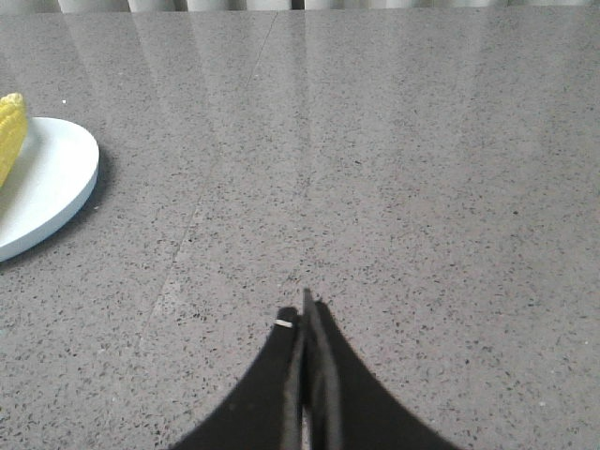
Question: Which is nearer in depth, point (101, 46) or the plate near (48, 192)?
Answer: the plate near (48, 192)

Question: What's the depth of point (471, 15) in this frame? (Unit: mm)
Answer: 605 millimetres

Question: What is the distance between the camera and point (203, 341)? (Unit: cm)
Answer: 26.8 centimetres

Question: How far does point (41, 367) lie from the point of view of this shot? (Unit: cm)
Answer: 26.1 centimetres

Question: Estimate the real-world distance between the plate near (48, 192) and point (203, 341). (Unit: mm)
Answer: 199 millimetres

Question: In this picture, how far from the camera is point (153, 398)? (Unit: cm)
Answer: 24.4 centimetres

